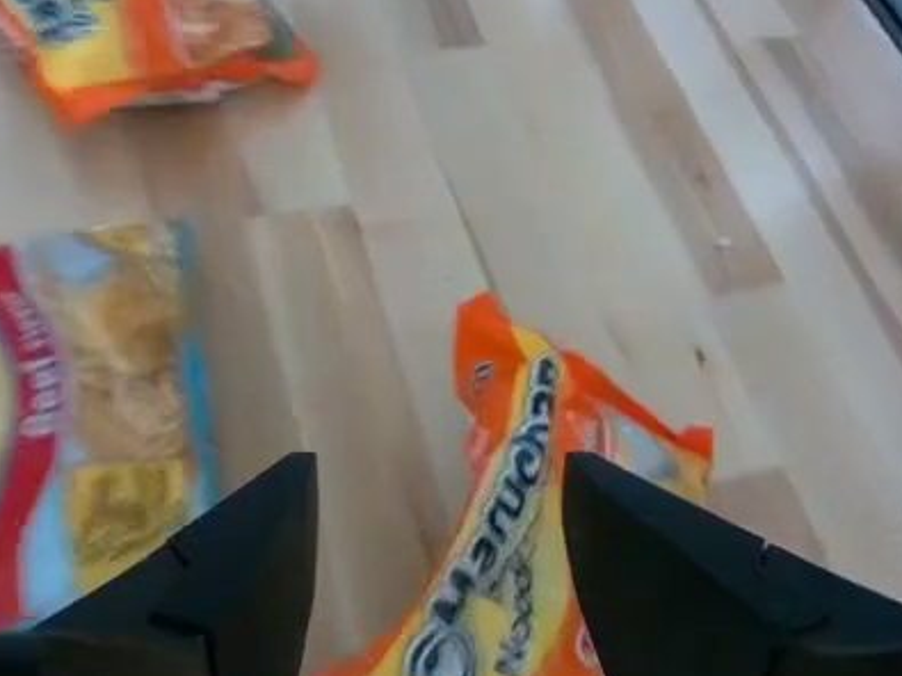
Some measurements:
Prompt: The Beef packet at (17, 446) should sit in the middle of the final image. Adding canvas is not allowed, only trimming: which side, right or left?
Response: right

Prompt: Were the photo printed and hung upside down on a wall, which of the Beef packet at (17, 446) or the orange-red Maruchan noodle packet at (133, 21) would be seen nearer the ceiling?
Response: the Beef packet

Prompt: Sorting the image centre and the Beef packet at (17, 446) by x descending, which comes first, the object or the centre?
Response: the centre

